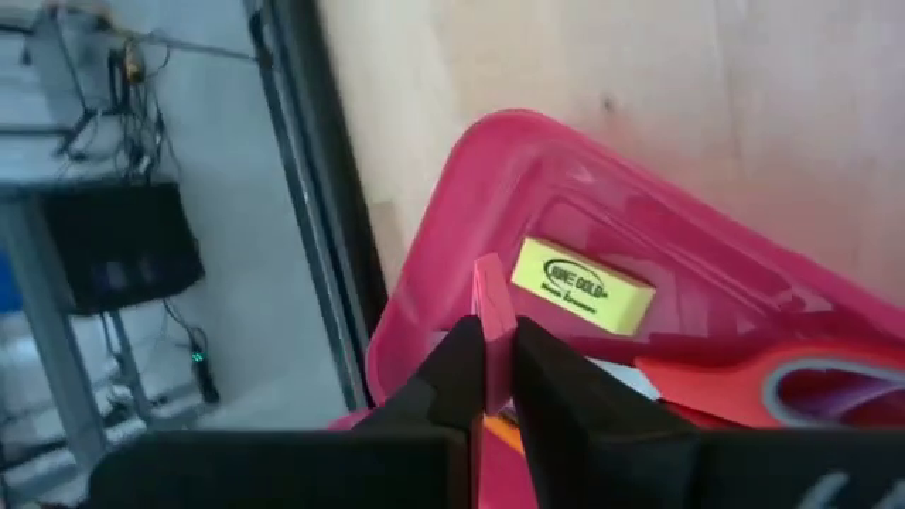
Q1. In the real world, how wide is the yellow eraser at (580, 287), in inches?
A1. approx. 0.8 inches

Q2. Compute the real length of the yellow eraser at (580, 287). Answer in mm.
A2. approx. 50 millimetres

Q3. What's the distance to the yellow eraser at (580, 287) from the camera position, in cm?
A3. approx. 16.8 centimetres

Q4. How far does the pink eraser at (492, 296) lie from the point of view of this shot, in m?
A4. approx. 0.109 metres

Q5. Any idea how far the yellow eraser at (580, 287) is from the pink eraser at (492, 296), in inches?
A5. approx. 2.7 inches

